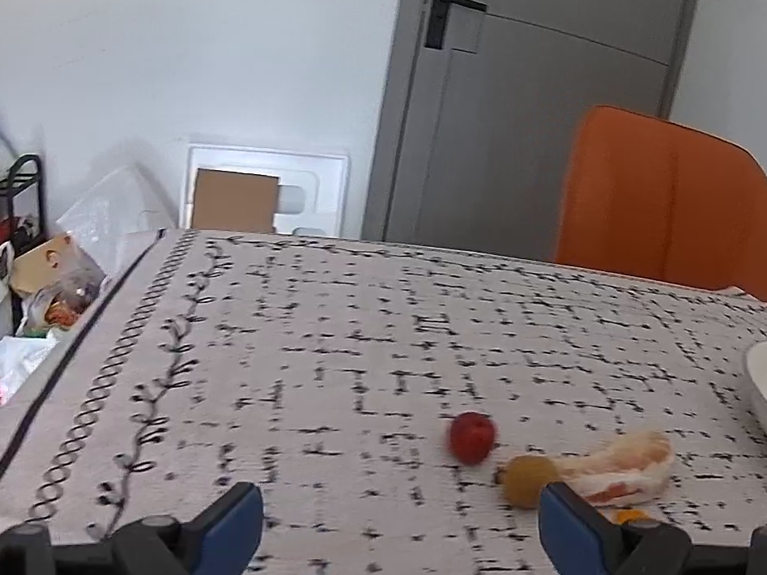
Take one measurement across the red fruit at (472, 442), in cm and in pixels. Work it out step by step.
Actual span ≈ 2.5 cm
Endpoints: (472, 412), (472, 464)
Span in pixels = 464 − 412 = 52 px
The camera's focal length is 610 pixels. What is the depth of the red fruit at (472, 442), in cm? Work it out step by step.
Distance from the camera = focal length × actual span ÷ span in pixels = 610 × 2.5 ÷ 52 = 29.3 cm
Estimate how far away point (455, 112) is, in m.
1.618
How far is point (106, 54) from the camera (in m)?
1.413
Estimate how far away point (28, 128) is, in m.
1.471
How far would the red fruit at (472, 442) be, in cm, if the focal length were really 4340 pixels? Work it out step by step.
Distance from the camera = focal length × actual span ÷ span in pixels = 4340 × 2.5 ÷ 52 = 208.7 cm
